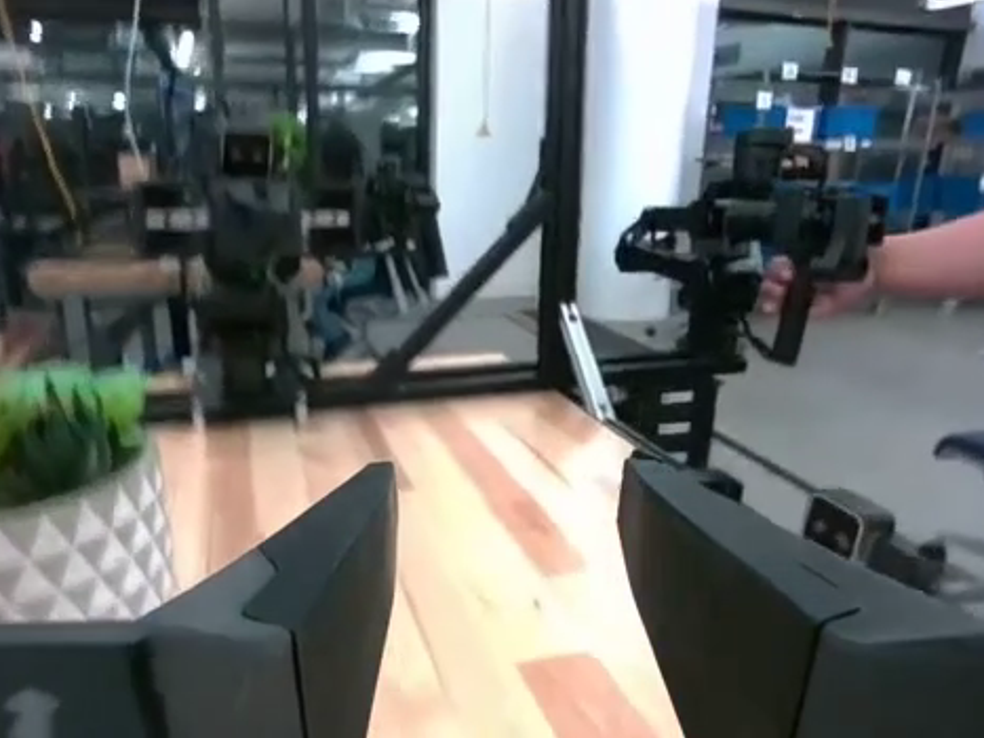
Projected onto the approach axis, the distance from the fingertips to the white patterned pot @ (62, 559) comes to 14.7 cm.
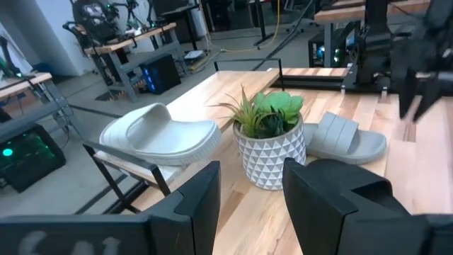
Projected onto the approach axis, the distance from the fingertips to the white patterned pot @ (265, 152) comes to 26.8 cm.
